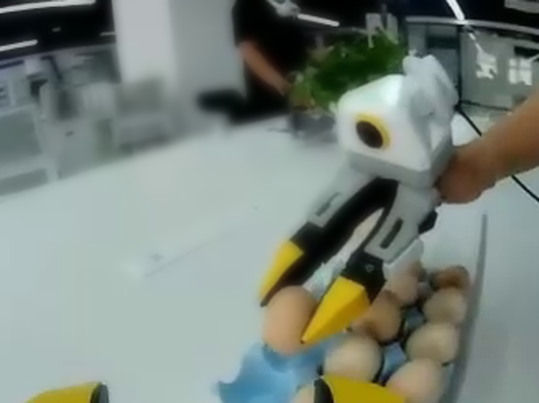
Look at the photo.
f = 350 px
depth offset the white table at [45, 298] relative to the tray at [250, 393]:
4.9 inches
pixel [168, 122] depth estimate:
109.2 inches
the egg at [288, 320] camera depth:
8.4 inches
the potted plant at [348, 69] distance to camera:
32.8 inches
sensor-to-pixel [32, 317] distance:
12.3 inches
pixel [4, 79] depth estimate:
225.2 inches
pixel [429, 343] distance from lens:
8.7 inches
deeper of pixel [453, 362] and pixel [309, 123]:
pixel [309, 123]
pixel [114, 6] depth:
130.8 inches
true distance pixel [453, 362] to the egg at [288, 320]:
5.3 inches
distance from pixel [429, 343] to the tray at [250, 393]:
5.3 inches
